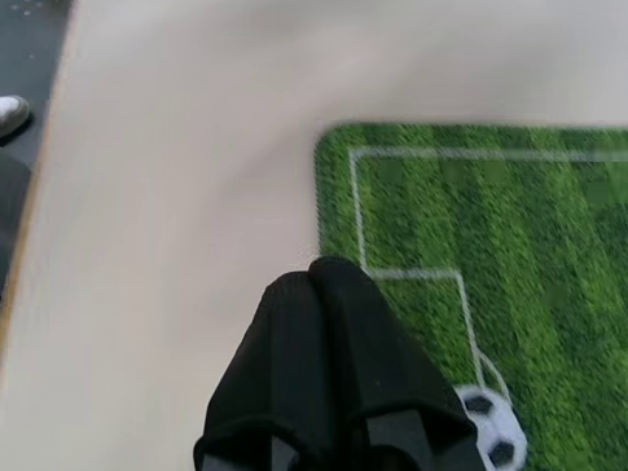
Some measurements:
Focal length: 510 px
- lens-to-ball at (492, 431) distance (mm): 142
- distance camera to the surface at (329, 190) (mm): 179
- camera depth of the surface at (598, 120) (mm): 208
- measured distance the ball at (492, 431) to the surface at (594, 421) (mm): 31
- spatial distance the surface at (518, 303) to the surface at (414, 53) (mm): 116
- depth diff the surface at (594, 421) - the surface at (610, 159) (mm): -50
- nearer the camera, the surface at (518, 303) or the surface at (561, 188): surface at (518, 303)
